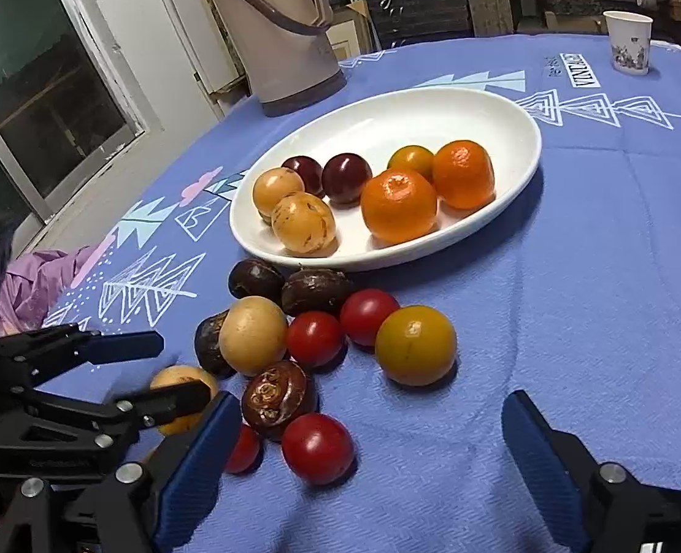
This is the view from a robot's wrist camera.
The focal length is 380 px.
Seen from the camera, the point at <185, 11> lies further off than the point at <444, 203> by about 103.1 cm.
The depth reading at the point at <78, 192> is 117.5 cm.
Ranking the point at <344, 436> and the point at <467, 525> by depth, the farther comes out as the point at <344, 436>.
